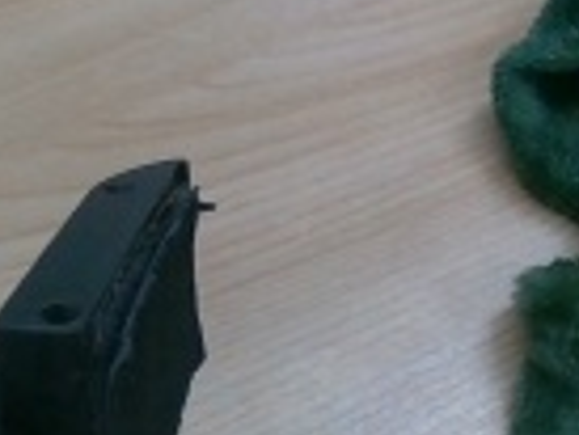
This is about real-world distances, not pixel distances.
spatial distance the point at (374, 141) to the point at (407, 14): 37 mm
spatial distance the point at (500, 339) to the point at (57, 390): 115 mm
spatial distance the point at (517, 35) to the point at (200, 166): 80 mm
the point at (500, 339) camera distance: 171 mm
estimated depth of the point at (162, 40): 205 mm
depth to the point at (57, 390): 72 mm
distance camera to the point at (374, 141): 193 mm
